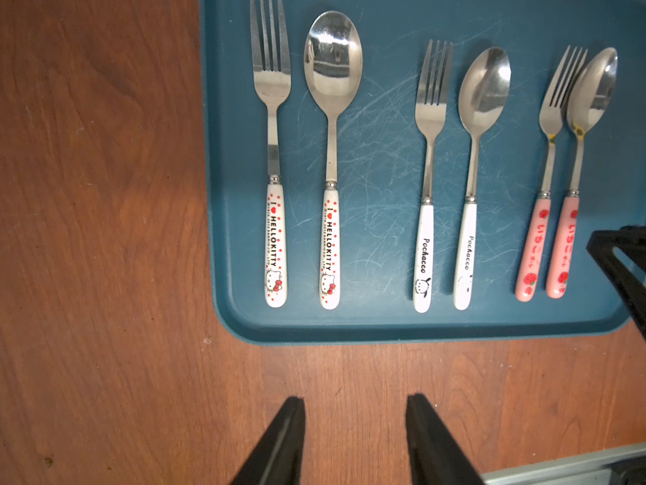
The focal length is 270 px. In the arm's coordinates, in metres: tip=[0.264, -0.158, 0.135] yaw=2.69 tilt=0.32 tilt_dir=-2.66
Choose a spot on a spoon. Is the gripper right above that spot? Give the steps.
Spoon: at (332, 46)
Spot straight below the gripper: (332, 287)
Error right in the picture ≈ 0.004 m
Error up in the picture ≈ 0.144 m
Picture right, in the arm's axes = (cos(yaw), sin(yaw)) = (cos(2.69), sin(2.69)) = (-0.900, 0.436)
Picture up, in the arm's axes = (-sin(yaw), cos(yaw)) = (-0.436, -0.900)
Move = error right × picture right + error up × picture up = 0.004 × (-0.900, 0.436) + 0.144 × (-0.436, -0.900) = (-0.066, -0.128) m
Target = tip + move = (0.264, -0.158) + (-0.066, -0.128) = (0.198, -0.286) m
Length of the move = √((-0.066)² + (-0.128)²) = 0.144 m
Lined up (within 0.02 m)? 0.144 ≥ 0.02, so no
